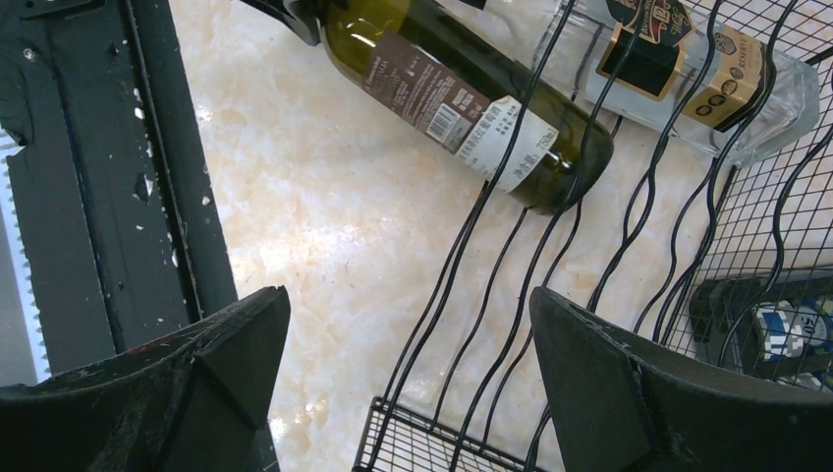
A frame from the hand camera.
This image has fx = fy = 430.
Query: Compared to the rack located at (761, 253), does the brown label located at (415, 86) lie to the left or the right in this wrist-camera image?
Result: left
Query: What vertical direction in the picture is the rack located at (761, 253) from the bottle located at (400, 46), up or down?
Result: down
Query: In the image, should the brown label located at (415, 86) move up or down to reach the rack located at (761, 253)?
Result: down
